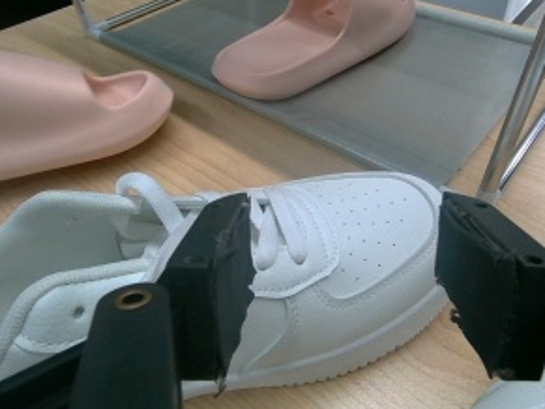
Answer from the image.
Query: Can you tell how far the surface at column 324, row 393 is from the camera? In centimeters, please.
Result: 19.7 cm
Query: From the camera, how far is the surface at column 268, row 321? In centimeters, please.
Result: 16.3 cm
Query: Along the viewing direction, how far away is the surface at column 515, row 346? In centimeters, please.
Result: 7.1 cm
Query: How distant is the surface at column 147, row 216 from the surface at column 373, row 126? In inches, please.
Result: 8.4 in
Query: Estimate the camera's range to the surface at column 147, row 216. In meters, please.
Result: 0.175 m
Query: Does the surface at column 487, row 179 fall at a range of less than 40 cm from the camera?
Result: yes
